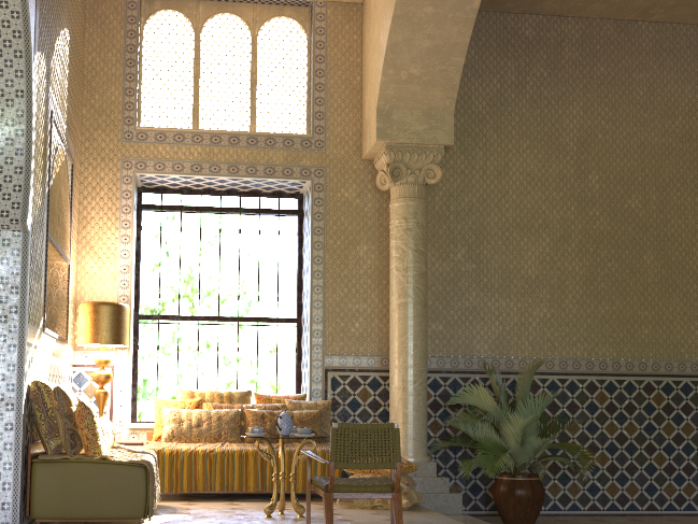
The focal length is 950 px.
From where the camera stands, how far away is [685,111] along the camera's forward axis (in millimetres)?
16810

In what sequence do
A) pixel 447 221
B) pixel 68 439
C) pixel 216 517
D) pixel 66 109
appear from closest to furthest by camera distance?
pixel 68 439 < pixel 216 517 < pixel 66 109 < pixel 447 221

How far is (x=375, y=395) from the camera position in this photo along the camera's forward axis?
15134mm

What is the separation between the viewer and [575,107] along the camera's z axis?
1646 cm

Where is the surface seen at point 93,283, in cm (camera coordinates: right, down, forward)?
(-398, 33, 1459)

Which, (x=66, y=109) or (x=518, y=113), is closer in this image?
(x=66, y=109)

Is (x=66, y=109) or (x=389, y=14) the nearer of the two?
(x=66, y=109)

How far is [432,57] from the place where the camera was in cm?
1432

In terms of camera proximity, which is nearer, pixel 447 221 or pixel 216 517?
pixel 216 517

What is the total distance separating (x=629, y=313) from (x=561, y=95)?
12.6 feet

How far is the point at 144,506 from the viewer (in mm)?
9832

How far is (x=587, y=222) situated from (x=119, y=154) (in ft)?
25.4

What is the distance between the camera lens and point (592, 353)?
15890mm

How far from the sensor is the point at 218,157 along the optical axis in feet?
50.0

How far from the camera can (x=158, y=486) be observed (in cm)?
1146

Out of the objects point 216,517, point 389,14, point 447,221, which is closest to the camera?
point 216,517

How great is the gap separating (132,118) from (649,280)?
29.2ft

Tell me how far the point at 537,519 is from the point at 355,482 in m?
7.02

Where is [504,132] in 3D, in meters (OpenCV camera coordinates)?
(2.58, -2.13, 16.17)

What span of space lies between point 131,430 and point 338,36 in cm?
721

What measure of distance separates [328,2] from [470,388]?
6.74 meters

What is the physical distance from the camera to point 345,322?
49.9ft

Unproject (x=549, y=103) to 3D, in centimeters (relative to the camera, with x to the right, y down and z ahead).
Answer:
(334, -264, 1640)
